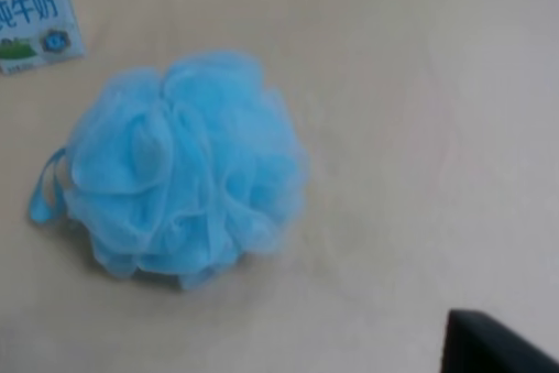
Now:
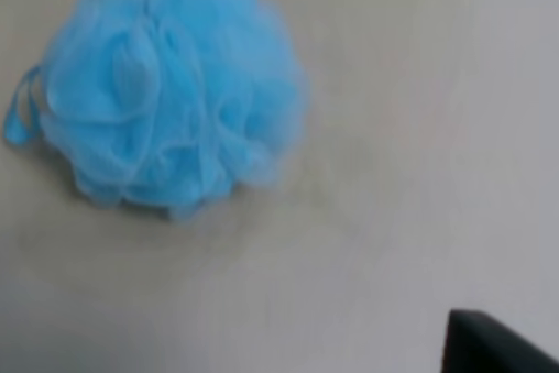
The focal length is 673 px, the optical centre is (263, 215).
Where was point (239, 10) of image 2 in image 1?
[245, 95]
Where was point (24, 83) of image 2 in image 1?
[50, 165]
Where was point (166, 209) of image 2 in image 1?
[177, 279]
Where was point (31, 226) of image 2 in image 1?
[50, 296]
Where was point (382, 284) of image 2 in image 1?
[384, 348]
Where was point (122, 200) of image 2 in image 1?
[137, 270]
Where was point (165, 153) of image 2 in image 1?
[177, 221]
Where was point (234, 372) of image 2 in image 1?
out of view
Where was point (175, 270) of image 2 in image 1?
[185, 336]
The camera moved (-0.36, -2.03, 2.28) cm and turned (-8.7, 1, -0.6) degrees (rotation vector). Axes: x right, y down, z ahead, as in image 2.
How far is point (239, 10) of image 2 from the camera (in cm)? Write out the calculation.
Same point in image 1: (245, 95)
Lens distortion: small
Without the rotation = (245, 95) rotated by (8.7, -1, 0.6) degrees = (234, -15)
Shift in y = -15 - 10 = -25 px
Pixels from centre = -15 - 215 = -230 px
Depth = (focal length * move down - pixels from centre * move ahead) / shift = (673 * (-2.03) - (-230) * 2.28) / (-25) = (-1366.19 - (-524.4)) / (-25) = -841.79 / (-25) = 33.7 cm
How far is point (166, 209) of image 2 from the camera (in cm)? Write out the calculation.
Same point in image 1: (177, 279)
Lens distortion: small
Without the rotation = (177, 279) rotated by (8.7, -1, 0.6) degrees = (165, 176)
Shift in y = 176 - 209 = -33 px
Pixels from centre = 176 - 215 = -39 px
Depth = (focal length * move down - pixels from centre * move ahead) / shift = (673 * (-2.03) - (-39) * 2.28) / (-33) = (-1366.19 - (-88.92)) / (-33) = -1277.27 / (-33) = 38.7 cm
